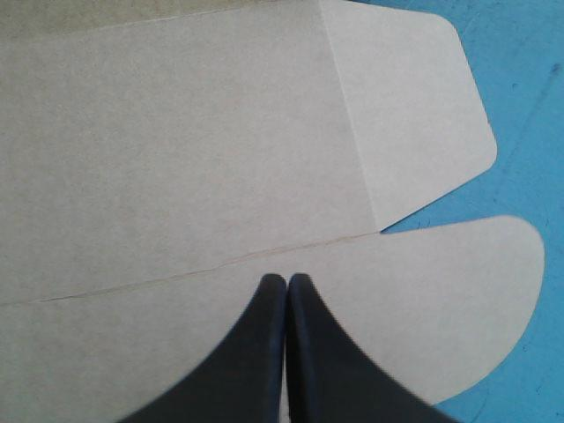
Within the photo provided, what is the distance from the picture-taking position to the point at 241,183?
0.284m

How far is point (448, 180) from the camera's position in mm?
295

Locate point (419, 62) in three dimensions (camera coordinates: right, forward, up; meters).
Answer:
(0.102, 0.325, 0.096)

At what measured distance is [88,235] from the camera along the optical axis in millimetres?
268

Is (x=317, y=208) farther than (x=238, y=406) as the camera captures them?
Yes

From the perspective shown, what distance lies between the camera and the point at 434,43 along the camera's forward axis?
33.1 cm

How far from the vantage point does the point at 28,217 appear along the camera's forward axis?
0.271 metres

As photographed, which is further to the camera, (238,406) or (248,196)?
(248,196)

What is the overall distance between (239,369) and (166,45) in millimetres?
285

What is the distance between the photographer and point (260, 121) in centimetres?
29.9

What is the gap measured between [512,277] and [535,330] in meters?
0.033

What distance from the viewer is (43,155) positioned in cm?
28.5

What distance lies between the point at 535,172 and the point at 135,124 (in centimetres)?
27.3

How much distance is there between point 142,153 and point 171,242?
0.064 m

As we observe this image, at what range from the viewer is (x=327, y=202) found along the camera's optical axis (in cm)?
28.3

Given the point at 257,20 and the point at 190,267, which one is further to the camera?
the point at 257,20

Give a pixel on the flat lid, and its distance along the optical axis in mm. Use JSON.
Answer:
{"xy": [176, 141], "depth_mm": 291}

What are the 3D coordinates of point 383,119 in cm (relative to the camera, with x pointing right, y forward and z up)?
(7.2, 30.5, 5.0)
